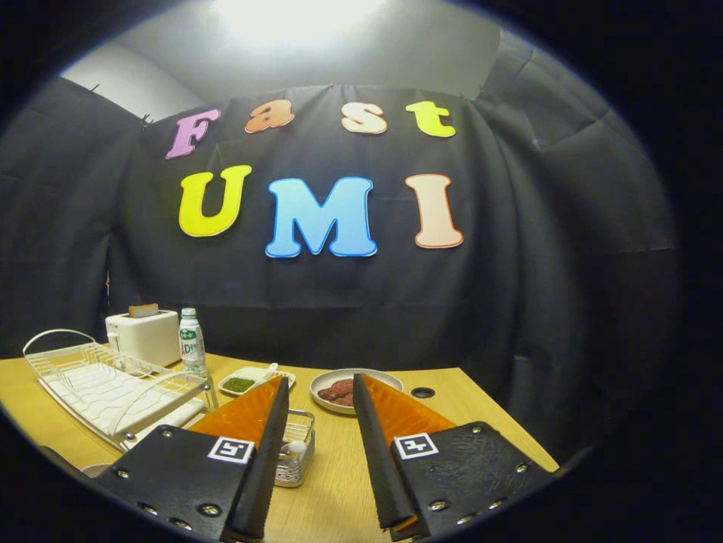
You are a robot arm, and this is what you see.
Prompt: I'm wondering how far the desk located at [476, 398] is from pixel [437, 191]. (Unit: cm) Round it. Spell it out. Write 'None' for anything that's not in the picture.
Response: seventy-five centimetres

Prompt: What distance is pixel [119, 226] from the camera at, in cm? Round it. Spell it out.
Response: sixty-nine centimetres

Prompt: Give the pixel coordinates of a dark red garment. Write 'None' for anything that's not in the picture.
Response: None

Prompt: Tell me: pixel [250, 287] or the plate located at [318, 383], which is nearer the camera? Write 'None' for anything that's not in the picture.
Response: the plate located at [318, 383]

